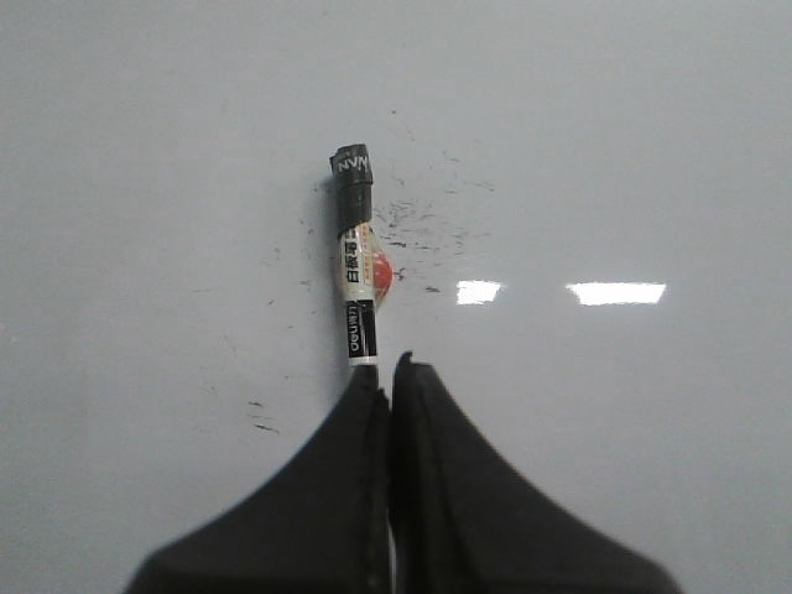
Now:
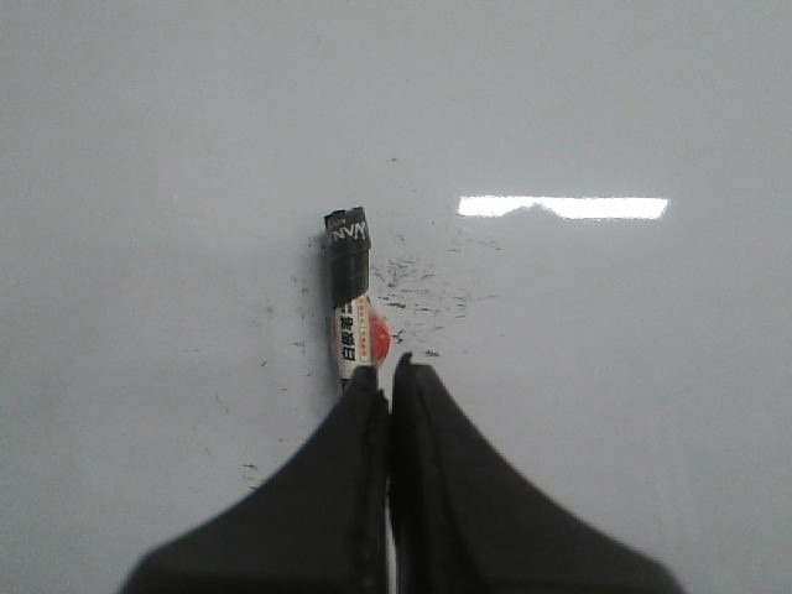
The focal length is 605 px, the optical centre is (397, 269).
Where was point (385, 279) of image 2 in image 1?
[386, 219]
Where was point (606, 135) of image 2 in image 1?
[587, 86]
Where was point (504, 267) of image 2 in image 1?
[498, 207]
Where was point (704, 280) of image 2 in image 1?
[687, 215]
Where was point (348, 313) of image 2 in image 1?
[352, 238]
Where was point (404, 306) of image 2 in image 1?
[404, 245]
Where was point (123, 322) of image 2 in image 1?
[138, 264]
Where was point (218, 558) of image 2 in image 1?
on the gripper
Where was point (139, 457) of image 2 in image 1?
[146, 396]
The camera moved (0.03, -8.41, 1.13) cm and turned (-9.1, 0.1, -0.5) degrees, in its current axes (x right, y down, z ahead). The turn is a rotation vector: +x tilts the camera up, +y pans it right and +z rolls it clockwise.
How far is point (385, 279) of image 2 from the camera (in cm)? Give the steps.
Same point in image 1: (386, 219)
Lens distortion: small
Without the rotation = (386, 219) rotated by (9.1, -0.1, 0.5) degrees = (386, 120)
Parallax in y = 120 - 279 = -159 px
Pixels from centre = 120 - 269 = -149 px
Depth = (focal length * move down - pixels from centre * move ahead) / parallax = (605 * (-8.41) - (-149) * 1.13) / (-159) = (-5088.05 - (-168.37)) / (-159) = -4919.68 / (-159) = 30.9 cm
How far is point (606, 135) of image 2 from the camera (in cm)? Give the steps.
Same point in image 1: (587, 86)
Lens distortion: small
Without the rotation = (587, 86) rotated by (9.1, -0.1, 0.5) degrees = (600, -23)
Parallax in y = -23 - 135 = -158 px
Pixels from centre = -23 - 269 = -292 px
Depth = (focal length * move down - pixels from centre * move ahead) / parallax = (605 * (-8.41) - (-292) * 1.13) / (-158) = (-5088.05 - (-329.96)) / (-158) = -4758.09 / (-158) = 30.1 cm
